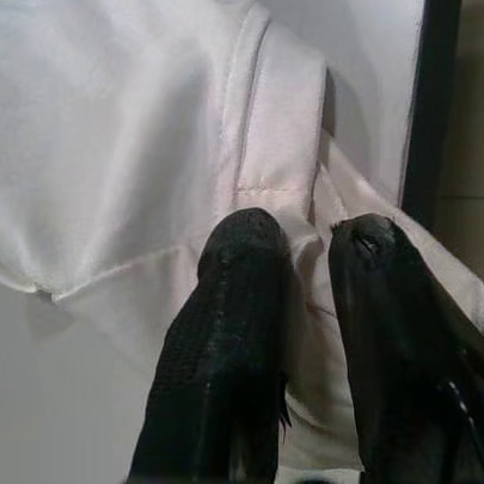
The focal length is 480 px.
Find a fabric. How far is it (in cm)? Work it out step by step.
Pixel: (102, 106)
Edge pixels: (67, 309), (296, 39)
Size in the image = sqrt((296 - 67)**2 + (309 - 39)**2) = 354 px
True size ~ 9.1 cm
Depth = focal length * true size / size in the image = 480 * 9.1 / 354 = 12.3 cm
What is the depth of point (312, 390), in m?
0.095
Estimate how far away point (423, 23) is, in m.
0.120
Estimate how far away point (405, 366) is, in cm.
6.1
